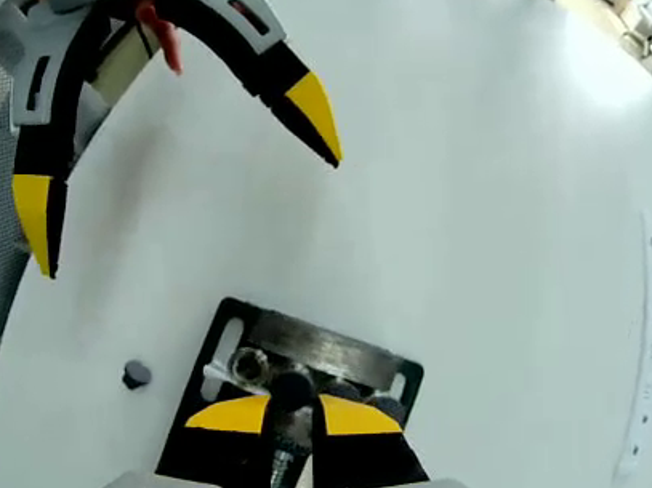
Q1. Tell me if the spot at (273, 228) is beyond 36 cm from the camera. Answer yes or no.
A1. No.

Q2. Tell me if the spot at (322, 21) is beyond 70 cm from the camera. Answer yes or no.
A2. No.

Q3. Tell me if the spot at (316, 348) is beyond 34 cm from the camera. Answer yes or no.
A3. No.

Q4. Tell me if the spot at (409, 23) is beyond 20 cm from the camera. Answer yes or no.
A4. Yes.

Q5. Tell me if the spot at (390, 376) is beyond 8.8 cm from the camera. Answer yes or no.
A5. Yes.

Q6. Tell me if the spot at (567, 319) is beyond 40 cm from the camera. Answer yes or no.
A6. No.

